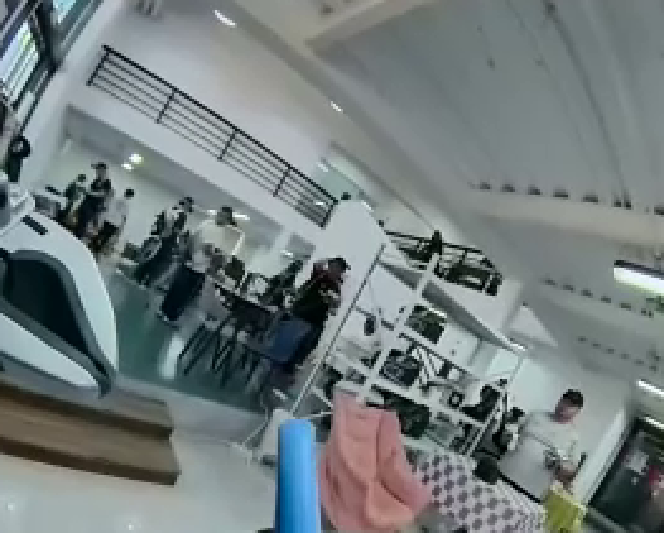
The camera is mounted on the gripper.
[INFO] which farther the point at (387, 405) vs the point at (205, 69): The point at (205, 69)
[INFO] deeper object, the point at (541, 71) vs the point at (183, 167): The point at (183, 167)
[INFO] shallower of the point at (344, 415) and the point at (263, 443): The point at (344, 415)
[INFO] true distance the point at (541, 71) to the point at (205, 69): 7.71 metres
[INFO] sensor-to-point at (319, 410) distance: 3.23 metres
